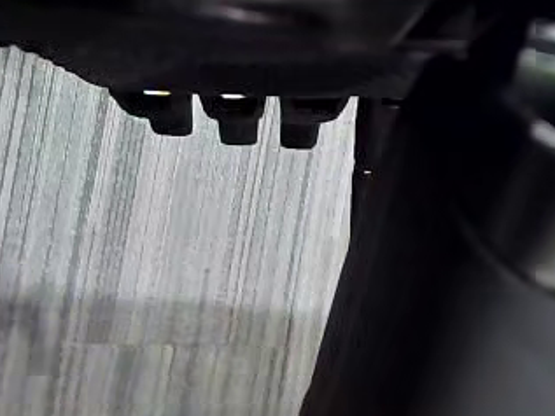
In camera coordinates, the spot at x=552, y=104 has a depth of 4.5 centimeters.
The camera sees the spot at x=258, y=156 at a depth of 76.2 centimeters.
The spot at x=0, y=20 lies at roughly 5.3 centimeters from the camera.
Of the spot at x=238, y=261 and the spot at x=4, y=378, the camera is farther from the spot at x=238, y=261.
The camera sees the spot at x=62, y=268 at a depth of 63.2 centimeters.
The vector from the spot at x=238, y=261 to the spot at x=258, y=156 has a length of 15.5 centimeters.
